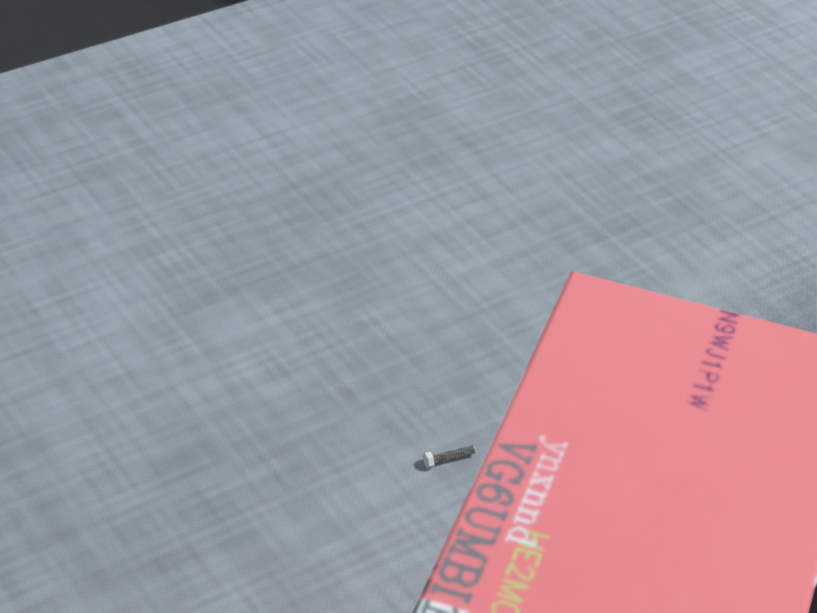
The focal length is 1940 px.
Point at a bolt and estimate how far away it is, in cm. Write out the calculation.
Location: (447, 455)
Endpoints: (423, 461), (474, 448)
Size in the image = sqrt((474 - 423)^2 + (461 - 448)^2) = 53 px
Real size: about 1.8 cm
Distance = focal length * real size / size in the image = 1940 * 1.8 / 53 = 65.9 cm
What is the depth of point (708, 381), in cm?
33.7
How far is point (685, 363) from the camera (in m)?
0.34
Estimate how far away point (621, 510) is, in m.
0.31
